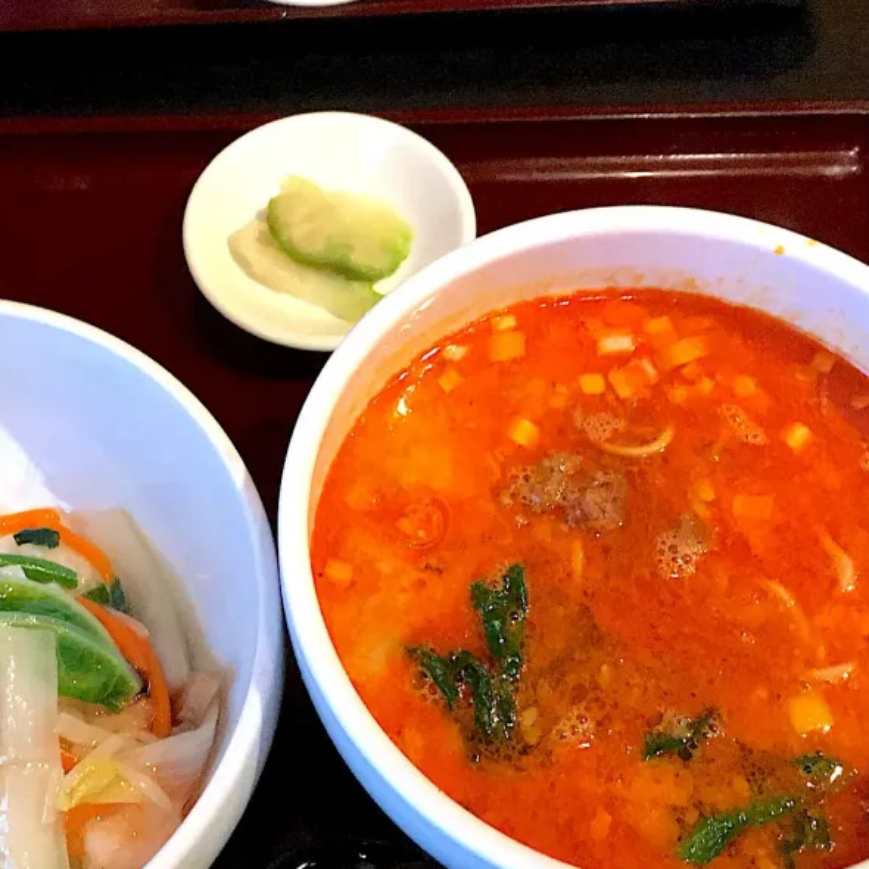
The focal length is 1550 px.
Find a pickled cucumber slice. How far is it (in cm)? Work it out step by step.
Location: (298, 274)
Edges: (227, 239), (367, 310)
Span in pixels = √((367 − 227)² + (310 − 239)²) = 157 px
Actual span ≈ 4.9 cm
Distance = focal length × actual span / span in pixels = 1550 × 4.9 / 157 = 48.4 cm
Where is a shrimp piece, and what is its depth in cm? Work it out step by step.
Location: (122, 840)
Edges: (84, 857), (176, 813)
Span in pixels = √((176 − 84)² + (857 − 813)²) = 102 px
Actual span ≈ 2.4 cm
Distance = focal length × actual span / span in pixels = 1550 × 2.4 / 102 = 36.5 cm
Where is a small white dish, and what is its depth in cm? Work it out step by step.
Location: (327, 168)
Edges: (189, 259), (451, 162)
Span in pixels = √((451 − 189)² + (259 − 162)²) = 279 px
Actual span ≈ 8.9 cm
Distance = focal length × actual span / span in pixels = 1550 × 8.9 / 279 = 49.4 cm
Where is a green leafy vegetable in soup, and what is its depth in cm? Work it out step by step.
Location: (501, 657)
Edges: (473, 740), (507, 569)
Span in pixels = √((507 − 473)² + (740 − 569)²) = 174 px
Actual span ≈ 3.9 cm
Distance = focal length × actual span / span in pixels = 1550 × 3.9 / 174 = 34.7 cm
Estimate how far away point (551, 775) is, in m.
0.339
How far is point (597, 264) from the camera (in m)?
0.377
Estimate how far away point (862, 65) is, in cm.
52.9
